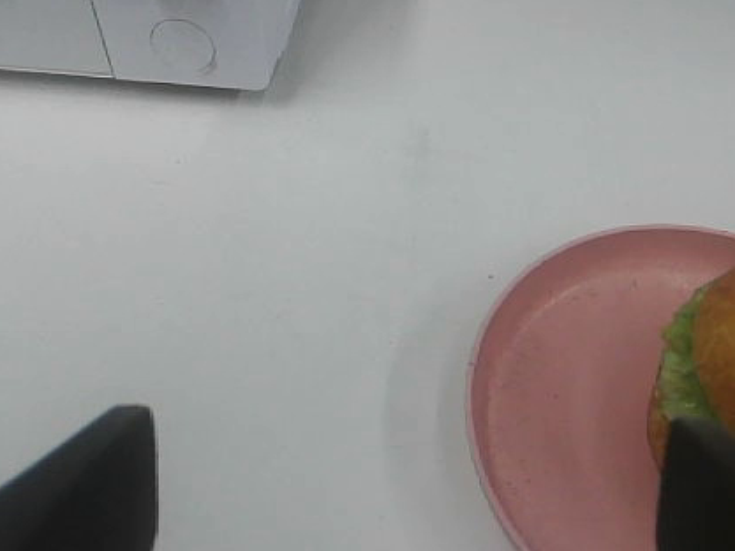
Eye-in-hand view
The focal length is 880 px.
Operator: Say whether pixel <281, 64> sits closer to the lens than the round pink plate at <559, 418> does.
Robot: No.
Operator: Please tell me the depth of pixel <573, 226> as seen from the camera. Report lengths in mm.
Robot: The depth is 464 millimeters.
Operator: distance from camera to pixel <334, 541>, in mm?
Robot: Roughly 358 millimeters from the viewpoint.
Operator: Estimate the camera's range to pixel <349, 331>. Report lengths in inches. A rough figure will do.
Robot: Depth: 17 inches.
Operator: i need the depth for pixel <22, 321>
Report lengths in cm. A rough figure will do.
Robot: Around 43 centimeters.
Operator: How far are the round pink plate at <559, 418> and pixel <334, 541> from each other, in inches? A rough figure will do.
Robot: Estimated: 4 inches.
